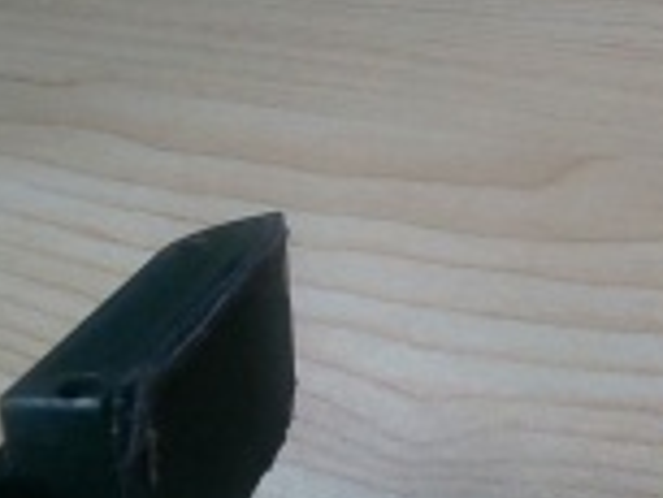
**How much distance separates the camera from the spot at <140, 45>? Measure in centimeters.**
26.1

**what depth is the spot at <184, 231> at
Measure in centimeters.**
20.0

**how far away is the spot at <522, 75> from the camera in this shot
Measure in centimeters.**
21.5

